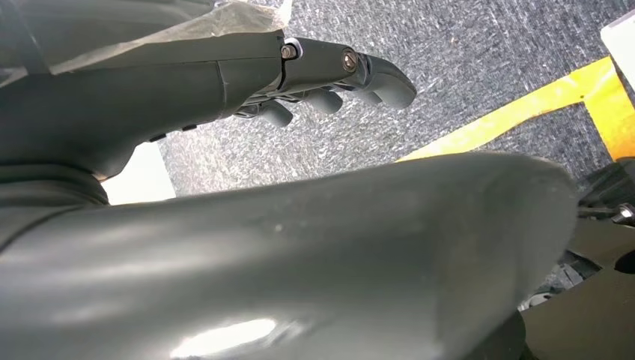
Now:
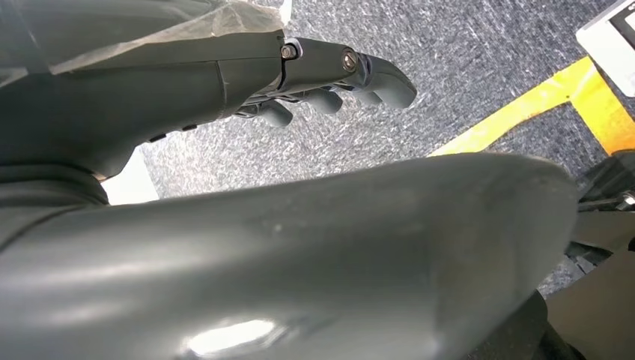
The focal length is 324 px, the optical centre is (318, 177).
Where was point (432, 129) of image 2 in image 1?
[440, 115]
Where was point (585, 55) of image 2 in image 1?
[607, 55]
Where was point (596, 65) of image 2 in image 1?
[616, 67]
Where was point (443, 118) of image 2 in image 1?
[452, 106]
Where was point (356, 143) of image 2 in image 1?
[362, 122]
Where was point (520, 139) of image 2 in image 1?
[527, 135]
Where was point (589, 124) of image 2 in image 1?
[599, 128]
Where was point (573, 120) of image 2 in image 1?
[584, 121]
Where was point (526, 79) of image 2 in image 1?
[541, 74]
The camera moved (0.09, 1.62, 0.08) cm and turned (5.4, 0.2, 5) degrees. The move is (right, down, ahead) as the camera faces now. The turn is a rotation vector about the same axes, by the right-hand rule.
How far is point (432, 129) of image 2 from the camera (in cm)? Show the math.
In image 1: (440, 115)
Lens distortion: small
Without the rotation = (440, 115) rotated by (-5.4, -0.2, -5) degrees = (432, 136)
Parallax in y = 136 − 129 = 7 px, too small to triangulate
Estimated depth ≈ 71.6 cm
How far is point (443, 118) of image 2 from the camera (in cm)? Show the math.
In image 1: (452, 106)
Lens distortion: small
Without the rotation = (452, 106) rotated by (-5.4, -0.2, -5) degrees = (443, 126)
Parallax in y = 126 − 118 = 8 px, too small to triangulate
Estimated depth ≈ 69.6 cm
